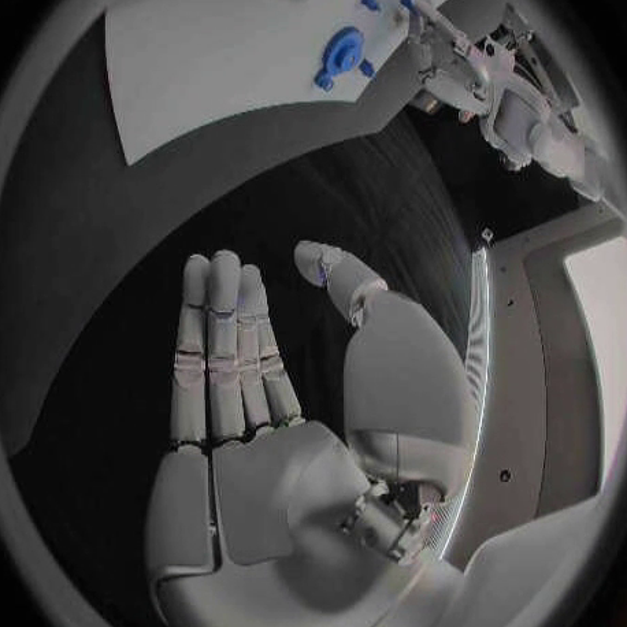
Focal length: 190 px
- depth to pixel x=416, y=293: 1.041 m.
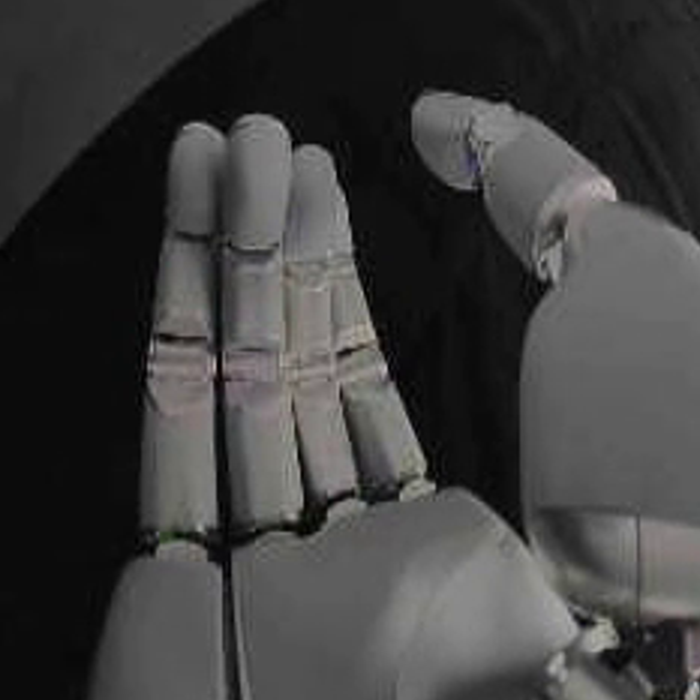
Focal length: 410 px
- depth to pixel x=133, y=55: 0.209 m.
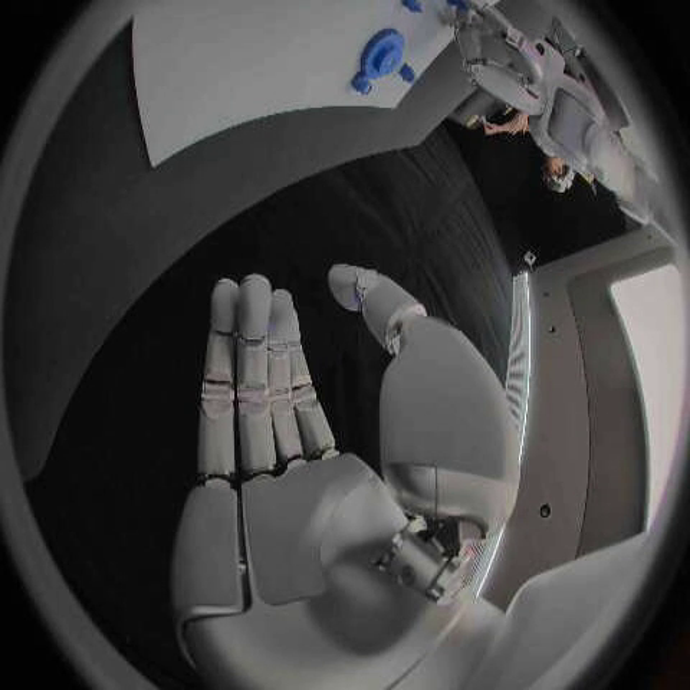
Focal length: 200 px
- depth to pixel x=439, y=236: 1.082 m.
